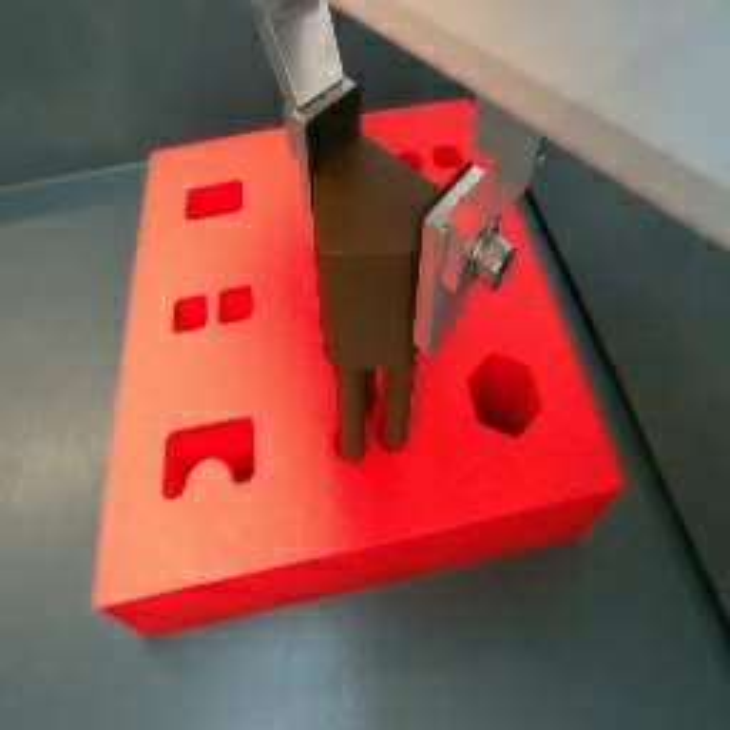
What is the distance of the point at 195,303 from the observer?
0.825ft

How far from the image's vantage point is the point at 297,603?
0.224 m

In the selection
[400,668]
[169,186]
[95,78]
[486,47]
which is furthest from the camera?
[95,78]

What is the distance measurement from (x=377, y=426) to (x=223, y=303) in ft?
0.347

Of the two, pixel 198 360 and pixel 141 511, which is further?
pixel 198 360

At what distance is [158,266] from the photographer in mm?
259

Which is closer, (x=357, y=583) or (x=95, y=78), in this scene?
(x=357, y=583)

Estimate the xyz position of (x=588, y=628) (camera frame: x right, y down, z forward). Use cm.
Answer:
(11.3, 9.7, 21.5)

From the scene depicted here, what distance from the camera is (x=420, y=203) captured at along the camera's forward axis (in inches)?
5.25

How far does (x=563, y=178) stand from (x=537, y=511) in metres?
0.209

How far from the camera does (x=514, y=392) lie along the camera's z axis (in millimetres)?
234

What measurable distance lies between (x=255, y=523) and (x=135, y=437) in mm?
69

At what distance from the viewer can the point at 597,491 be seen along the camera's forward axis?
7.62 inches

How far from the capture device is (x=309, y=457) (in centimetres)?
20.4

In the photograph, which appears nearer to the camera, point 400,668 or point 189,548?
point 189,548

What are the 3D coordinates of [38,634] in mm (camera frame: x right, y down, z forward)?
(-160, 102, 222)

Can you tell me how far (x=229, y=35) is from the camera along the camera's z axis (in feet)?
1.141

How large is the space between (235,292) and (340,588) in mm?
133

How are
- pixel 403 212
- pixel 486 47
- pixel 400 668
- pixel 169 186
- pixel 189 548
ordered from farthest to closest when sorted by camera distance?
1. pixel 169 186
2. pixel 400 668
3. pixel 189 548
4. pixel 403 212
5. pixel 486 47

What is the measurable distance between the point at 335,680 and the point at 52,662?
0.139m

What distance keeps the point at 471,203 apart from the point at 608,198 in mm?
237

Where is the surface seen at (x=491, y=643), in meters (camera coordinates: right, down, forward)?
(0.065, 0.101, 0.214)

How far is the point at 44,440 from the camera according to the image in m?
0.270
